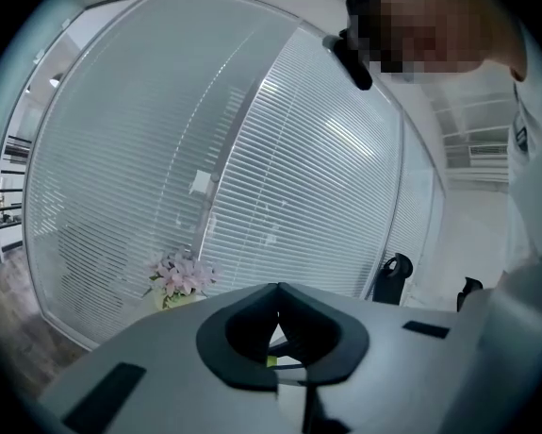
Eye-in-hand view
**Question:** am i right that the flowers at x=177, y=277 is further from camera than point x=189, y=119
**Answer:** No.

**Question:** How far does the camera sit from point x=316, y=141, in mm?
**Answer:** 588 mm.

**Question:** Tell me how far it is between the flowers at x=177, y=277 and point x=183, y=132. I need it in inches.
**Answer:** 18.2 in.

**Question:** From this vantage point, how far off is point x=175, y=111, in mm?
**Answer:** 393 mm.

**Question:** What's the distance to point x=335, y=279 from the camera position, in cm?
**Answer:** 71.3 cm.

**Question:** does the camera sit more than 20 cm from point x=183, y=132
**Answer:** Yes.

